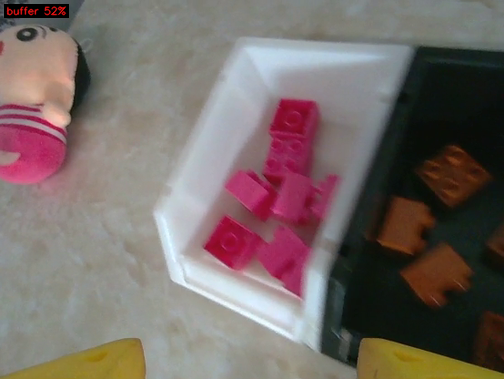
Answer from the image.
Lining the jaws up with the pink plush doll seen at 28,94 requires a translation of 234 mm to the left and 30 mm up.
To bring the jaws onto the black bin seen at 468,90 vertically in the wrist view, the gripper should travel 52 mm up.
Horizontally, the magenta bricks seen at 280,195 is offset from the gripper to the right.
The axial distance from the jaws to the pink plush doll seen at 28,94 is 331 mm.
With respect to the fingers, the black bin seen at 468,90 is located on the right.
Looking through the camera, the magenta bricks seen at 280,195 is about 254 mm away.
